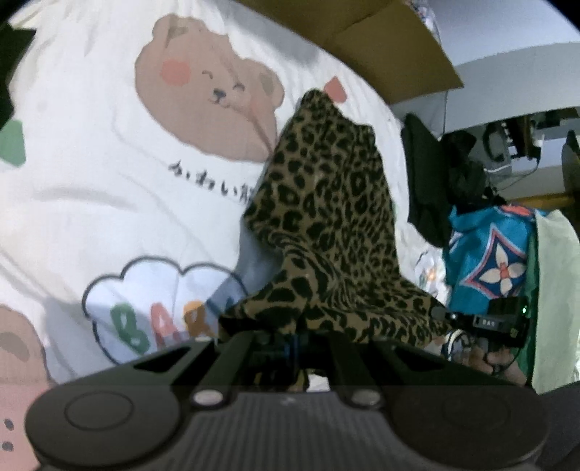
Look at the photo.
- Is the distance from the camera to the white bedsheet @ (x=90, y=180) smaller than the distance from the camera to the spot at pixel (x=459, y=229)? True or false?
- true
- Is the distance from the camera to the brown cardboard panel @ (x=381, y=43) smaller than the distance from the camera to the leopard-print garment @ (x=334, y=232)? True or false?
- false
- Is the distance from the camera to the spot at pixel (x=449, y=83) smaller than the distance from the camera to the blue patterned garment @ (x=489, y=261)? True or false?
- true
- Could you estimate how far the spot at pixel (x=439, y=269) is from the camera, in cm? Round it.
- 59 cm
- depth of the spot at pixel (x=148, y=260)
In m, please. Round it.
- 0.19 m
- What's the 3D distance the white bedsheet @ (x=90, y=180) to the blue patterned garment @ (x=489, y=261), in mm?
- 757 mm
